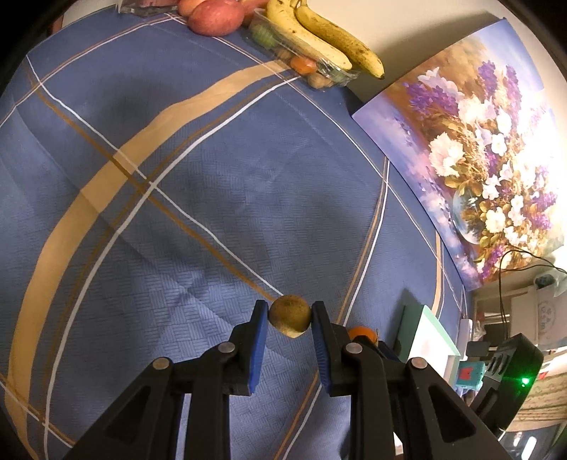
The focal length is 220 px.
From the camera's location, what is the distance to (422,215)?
349 mm

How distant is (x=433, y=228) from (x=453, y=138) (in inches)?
7.66

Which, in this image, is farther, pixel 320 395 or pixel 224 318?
pixel 320 395

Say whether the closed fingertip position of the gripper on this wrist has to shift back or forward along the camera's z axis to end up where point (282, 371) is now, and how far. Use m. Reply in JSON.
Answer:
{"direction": "forward", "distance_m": 0.020}

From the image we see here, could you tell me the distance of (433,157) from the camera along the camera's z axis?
28.2 centimetres

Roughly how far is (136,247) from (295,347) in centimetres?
13.8

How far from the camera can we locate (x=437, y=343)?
1.017 feet

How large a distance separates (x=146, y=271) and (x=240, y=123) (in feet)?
0.49

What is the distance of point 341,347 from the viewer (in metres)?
0.08

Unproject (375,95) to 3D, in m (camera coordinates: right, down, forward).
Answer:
(0.134, -0.232, 0.249)

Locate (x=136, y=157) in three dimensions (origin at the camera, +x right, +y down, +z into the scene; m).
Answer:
(-0.108, -0.066, 0.120)

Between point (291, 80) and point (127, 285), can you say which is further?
point (291, 80)

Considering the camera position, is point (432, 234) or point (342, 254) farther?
point (432, 234)

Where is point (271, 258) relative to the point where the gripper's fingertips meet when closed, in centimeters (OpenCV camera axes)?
(-1.1, -2.7, 3.5)

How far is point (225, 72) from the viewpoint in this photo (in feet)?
0.57

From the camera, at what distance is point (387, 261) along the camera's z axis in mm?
247

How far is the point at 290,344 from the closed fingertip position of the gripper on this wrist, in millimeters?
50

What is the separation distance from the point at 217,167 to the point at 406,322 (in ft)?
0.90

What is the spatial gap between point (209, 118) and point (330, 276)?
179 millimetres

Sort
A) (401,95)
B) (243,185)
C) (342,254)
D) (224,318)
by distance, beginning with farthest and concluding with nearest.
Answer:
(401,95)
(342,254)
(243,185)
(224,318)

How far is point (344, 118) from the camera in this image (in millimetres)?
275

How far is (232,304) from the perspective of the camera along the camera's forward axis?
0.14 m

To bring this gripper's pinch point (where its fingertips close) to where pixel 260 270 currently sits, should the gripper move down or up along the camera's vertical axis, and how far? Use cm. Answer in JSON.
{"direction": "up", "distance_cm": 1.9}

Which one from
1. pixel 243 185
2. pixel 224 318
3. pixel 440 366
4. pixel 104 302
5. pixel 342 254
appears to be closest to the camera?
pixel 104 302

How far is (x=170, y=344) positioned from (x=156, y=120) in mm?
168

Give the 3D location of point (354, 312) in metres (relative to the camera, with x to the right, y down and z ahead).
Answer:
(0.068, 0.064, 0.203)

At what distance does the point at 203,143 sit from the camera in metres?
0.15
